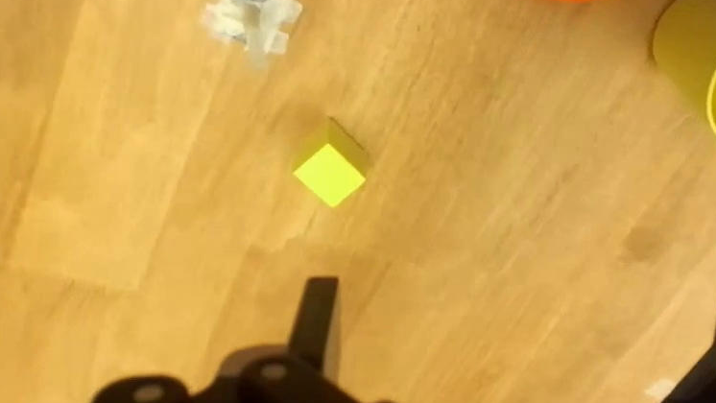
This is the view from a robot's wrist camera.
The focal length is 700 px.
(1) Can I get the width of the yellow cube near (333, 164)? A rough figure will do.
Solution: Roughly 0.04 meters.
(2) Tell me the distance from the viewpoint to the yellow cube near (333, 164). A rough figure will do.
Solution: The depth is 0.40 meters.
